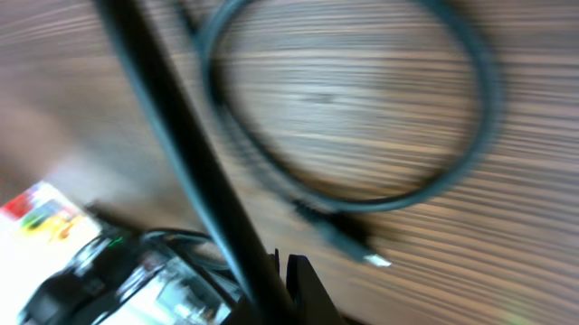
[request] How far apart are the spot at pixel column 147, row 140 and the spot at pixel column 545, row 132 in real space, point to point? I need it in mm. Number only.
[reply] 190
[request] Now find how far the spot at pixel column 354, row 196 is from the spot at pixel column 566, row 200. I need it in mm. Number only.
[reply] 68
[request] How far away does the spot at pixel column 354, row 196 sit from the point where this was shot? I need it in mm. Number only.
[reply] 129
[request] From the camera's point of view, which is nearer: the spot at pixel column 147, row 140 or the spot at pixel column 545, row 132?
[reply] spot at pixel column 545, row 132
[request] How far away does the spot at pixel column 566, row 200 sit from the point where this was shot? I need it in mm. Number only.
[reply] 84
